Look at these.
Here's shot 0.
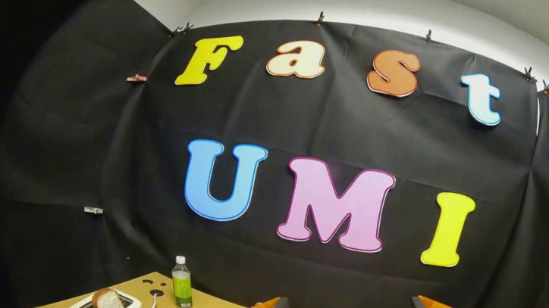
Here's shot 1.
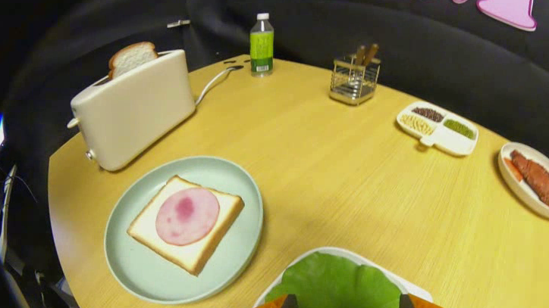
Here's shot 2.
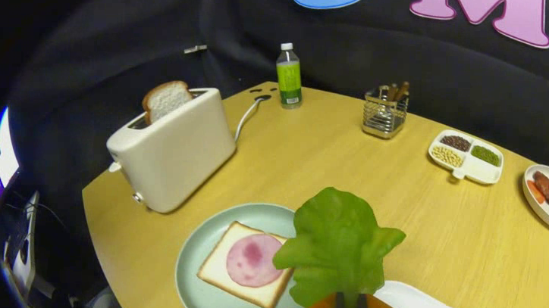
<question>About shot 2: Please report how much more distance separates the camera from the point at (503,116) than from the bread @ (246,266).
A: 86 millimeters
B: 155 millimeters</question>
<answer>B</answer>
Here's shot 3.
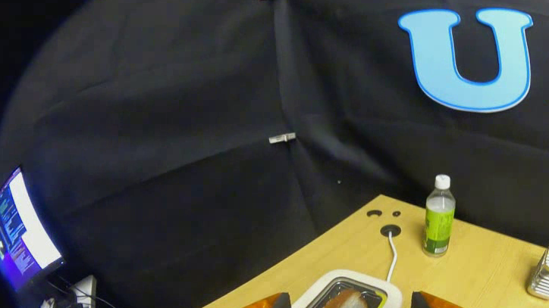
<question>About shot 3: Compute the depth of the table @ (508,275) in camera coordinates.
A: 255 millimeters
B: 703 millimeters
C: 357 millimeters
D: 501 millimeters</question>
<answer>A</answer>
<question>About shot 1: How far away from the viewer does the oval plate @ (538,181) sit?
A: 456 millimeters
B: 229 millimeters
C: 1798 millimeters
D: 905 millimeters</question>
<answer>B</answer>
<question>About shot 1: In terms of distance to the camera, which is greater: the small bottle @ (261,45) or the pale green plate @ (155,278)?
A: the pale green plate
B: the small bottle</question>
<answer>B</answer>
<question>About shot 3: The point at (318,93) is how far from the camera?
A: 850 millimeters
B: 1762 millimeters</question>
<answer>A</answer>
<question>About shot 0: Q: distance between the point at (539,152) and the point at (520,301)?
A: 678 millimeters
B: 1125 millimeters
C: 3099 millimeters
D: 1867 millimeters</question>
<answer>A</answer>
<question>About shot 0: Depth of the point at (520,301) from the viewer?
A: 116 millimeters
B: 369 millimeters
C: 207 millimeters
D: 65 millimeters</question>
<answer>B</answer>
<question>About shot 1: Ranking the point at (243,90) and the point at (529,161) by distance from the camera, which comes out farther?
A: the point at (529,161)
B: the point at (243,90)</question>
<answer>B</answer>
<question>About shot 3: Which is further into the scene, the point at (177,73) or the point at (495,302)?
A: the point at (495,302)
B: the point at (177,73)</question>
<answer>B</answer>
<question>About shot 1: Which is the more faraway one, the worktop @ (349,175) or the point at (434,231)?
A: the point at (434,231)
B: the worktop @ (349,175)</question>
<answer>B</answer>
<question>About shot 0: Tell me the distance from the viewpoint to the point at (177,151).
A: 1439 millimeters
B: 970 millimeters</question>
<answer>B</answer>
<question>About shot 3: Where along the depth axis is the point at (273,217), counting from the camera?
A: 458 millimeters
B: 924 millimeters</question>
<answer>B</answer>
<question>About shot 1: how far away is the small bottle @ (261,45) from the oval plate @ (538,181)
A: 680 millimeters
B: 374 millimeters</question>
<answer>A</answer>
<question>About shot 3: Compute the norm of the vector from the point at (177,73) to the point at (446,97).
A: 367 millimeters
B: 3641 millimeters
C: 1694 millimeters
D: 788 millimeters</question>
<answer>D</answer>
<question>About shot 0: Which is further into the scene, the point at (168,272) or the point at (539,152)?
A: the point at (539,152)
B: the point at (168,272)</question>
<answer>B</answer>
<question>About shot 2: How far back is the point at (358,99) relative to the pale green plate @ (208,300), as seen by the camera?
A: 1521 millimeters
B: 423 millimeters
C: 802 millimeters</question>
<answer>B</answer>
